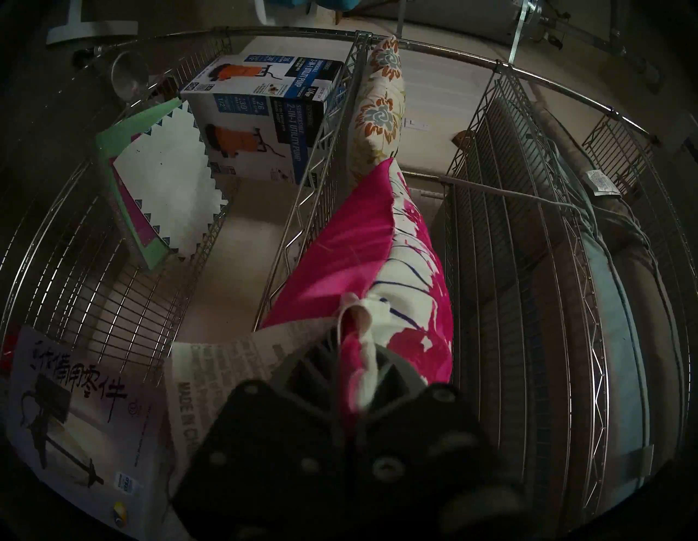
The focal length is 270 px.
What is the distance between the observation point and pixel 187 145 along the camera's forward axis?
52.3 centimetres

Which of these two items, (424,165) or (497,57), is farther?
(497,57)

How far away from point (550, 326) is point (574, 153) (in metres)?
0.39

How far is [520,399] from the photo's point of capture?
37.8cm

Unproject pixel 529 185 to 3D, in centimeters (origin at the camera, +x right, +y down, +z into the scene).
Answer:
(34.1, -14.5, 45.3)

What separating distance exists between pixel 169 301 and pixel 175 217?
0.936 ft

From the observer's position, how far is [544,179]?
0.41 metres

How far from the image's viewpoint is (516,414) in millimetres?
376

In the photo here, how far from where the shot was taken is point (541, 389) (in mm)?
338

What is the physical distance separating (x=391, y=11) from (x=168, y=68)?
2005 mm

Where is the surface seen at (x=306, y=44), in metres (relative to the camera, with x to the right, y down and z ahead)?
(-0.261, -1.468, 1.595)

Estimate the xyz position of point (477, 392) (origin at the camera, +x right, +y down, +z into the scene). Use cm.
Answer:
(27.3, 26.6, 51.2)

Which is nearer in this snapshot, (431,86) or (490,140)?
(490,140)

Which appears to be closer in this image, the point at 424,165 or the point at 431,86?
the point at 424,165

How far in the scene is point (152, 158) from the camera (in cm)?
44.1

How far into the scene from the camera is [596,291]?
298 millimetres

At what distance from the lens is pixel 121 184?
0.39 meters

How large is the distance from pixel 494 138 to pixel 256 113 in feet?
1.86

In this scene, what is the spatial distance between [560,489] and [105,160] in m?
0.78

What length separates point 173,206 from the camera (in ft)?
1.72

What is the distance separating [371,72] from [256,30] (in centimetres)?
33.4

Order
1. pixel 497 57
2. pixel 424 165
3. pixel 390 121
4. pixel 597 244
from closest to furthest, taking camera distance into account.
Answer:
pixel 597 244 < pixel 390 121 < pixel 424 165 < pixel 497 57

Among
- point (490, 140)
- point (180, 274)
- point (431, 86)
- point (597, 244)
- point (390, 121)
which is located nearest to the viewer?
point (597, 244)
